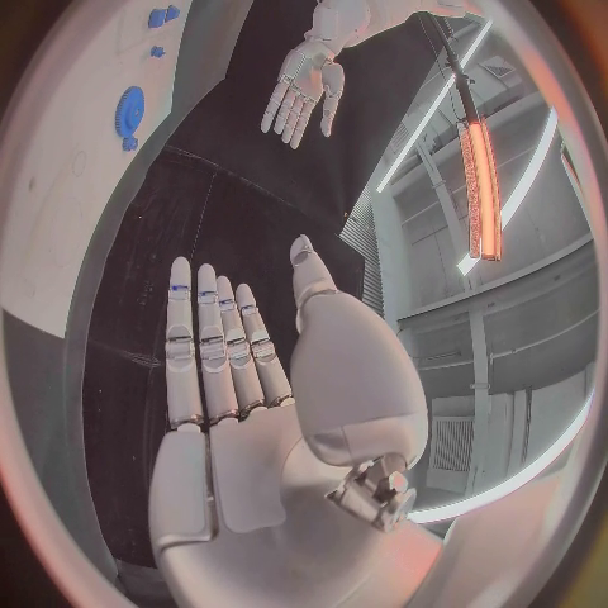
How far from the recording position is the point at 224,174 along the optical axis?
0.78 metres

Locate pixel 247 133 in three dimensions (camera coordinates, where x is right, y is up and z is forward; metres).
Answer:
(-0.254, 0.685, 0.675)

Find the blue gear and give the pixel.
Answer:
(131,114)

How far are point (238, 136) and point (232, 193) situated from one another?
24.8cm

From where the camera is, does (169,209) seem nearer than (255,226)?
Yes

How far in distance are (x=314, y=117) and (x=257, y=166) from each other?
38.6cm

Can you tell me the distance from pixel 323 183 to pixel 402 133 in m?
2.46

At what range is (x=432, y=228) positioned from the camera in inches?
73.72

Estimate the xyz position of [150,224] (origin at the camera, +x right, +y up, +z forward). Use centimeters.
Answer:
(-65.1, 27.9, 55.4)

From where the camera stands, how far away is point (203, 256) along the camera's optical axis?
71.3 cm

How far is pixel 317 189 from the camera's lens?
1.04 m

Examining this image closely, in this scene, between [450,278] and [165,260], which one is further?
[450,278]

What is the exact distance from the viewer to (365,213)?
1.68m

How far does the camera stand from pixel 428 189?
1.85 metres

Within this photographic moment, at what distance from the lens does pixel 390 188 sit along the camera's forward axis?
2397mm

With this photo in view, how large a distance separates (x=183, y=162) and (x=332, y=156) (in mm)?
865

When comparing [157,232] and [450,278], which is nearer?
[157,232]

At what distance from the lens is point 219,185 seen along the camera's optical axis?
0.77 m
